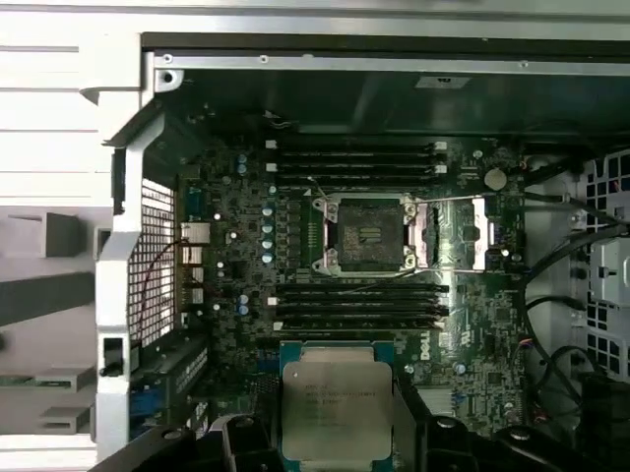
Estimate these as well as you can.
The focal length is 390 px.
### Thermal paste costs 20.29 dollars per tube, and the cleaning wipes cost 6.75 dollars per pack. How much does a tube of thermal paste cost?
A tube of thermal paste costs 20.29 dollars.

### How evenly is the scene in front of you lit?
The lighting is uneven, with the left side overexposed and the inside of the case rather dark.

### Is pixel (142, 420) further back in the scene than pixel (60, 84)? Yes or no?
No

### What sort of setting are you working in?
Inside an open computer case

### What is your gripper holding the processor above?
A green motherboard

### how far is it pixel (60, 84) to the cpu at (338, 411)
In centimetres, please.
39.6

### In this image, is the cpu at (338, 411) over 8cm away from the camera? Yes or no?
Yes

